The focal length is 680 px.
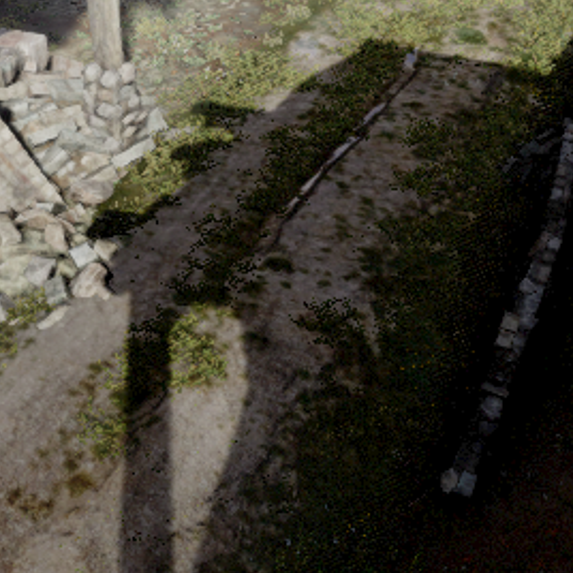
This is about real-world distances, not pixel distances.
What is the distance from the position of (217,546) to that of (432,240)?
4722 millimetres

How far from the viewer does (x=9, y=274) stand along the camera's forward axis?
771 cm

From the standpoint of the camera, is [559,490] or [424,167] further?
[424,167]

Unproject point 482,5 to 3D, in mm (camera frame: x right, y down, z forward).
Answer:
(3440, -5024, 13216)

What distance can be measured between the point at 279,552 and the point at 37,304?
3944 mm

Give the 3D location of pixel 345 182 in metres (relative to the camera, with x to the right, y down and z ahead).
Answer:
(0.74, -1.36, 9.45)

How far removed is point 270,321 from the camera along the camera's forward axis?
7508mm

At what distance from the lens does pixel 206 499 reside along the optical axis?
5.87m

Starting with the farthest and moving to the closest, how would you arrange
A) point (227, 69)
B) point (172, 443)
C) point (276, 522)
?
point (227, 69)
point (172, 443)
point (276, 522)

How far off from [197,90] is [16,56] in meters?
2.86

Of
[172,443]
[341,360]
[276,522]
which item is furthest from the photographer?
[341,360]

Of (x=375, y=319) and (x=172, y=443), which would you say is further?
(x=375, y=319)

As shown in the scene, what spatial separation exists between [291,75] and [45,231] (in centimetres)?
516

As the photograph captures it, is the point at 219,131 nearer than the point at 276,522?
No

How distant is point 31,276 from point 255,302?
2.62 meters

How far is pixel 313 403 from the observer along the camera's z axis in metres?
6.71

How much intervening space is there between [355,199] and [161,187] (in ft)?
8.38

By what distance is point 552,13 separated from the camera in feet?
43.3

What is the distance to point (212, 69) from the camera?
1190 centimetres

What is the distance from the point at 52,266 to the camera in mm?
7822

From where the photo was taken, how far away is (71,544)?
553cm

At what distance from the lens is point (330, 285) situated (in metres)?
7.94

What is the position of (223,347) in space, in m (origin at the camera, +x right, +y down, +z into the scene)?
(-0.70, 0.67, 7.22)
